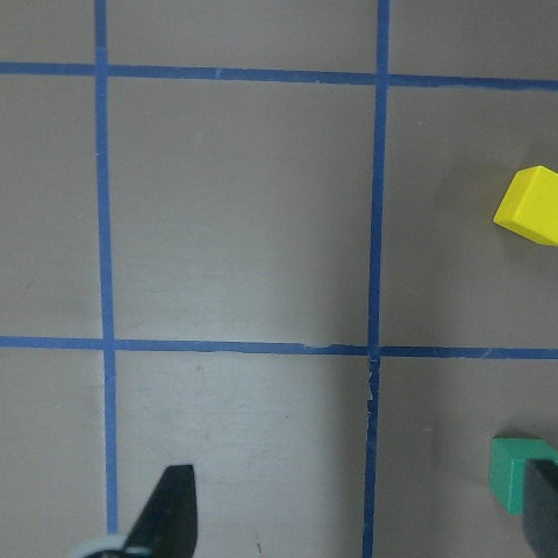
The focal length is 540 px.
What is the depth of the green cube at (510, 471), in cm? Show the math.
True span ≈ 6.4 cm
Edge pixels: (491, 490), (543, 442)
Apparent span = √((543 - 491)² + (490 - 442)²) = 71 px
Distance = focal length × true span / apparent span = 540 × 6.4 / 71 = 48.7 cm
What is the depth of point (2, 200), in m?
0.471
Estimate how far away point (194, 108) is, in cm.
46.6
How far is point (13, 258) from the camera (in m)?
0.477
